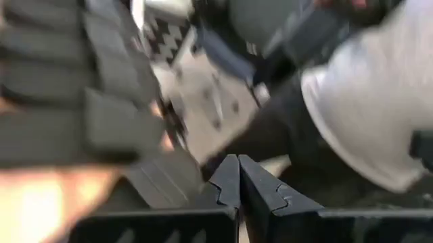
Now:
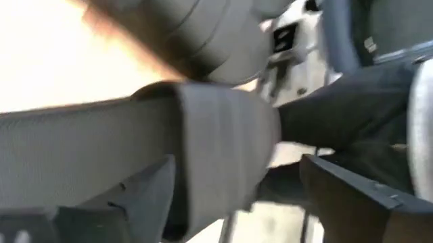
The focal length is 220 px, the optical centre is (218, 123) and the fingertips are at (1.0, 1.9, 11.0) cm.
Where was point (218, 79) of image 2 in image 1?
[143, 151]
